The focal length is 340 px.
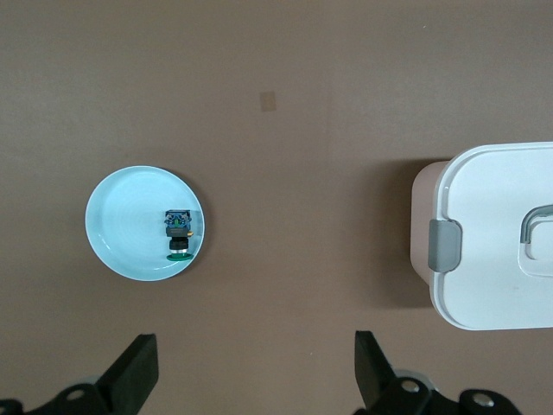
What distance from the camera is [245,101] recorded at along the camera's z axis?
1.684ft

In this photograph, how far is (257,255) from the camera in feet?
1.817

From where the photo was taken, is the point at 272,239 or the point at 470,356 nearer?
the point at 272,239

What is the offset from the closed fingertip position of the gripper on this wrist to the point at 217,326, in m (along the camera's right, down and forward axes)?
(-0.096, 0.135, 0.407)

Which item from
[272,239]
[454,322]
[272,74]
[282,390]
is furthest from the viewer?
[282,390]

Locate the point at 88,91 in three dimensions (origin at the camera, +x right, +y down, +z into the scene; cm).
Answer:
(-28.9, -18.2, 50.3)

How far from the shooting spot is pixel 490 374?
60.5 cm

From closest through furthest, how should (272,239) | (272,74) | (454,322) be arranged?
1. (454,322)
2. (272,74)
3. (272,239)

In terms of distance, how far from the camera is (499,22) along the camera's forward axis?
50.8 centimetres

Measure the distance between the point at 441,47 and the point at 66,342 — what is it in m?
0.778

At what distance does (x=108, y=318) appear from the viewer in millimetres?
563

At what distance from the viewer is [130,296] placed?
55.8cm

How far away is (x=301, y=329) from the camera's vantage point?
1.896ft

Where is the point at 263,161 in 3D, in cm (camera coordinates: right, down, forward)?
(-2.4, -7.9, 52.9)

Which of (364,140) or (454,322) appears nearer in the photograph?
(454,322)

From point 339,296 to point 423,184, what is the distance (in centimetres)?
23.2

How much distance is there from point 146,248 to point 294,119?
0.314 metres

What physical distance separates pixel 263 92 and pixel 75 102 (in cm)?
28.7

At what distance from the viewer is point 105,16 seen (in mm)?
487

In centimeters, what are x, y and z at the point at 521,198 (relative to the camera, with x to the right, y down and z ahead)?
(28.8, -1.5, 39.4)

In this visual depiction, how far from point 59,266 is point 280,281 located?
365 millimetres

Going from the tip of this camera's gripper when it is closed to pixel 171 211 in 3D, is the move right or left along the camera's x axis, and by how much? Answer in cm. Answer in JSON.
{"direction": "left", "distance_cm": 15.8}

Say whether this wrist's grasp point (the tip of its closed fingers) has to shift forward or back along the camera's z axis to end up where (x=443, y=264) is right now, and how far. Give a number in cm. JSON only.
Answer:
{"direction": "forward", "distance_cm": 23.8}

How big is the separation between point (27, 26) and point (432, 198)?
2.018ft

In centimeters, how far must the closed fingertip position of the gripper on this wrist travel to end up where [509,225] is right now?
37.3

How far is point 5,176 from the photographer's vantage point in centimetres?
51.9

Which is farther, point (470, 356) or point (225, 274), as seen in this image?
point (470, 356)
